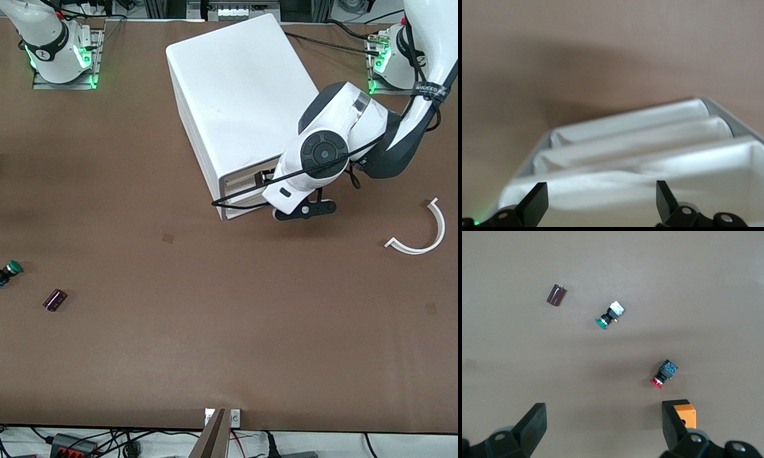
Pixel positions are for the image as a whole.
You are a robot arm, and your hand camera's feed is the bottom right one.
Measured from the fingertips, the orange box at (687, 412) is 17.0 inches away.
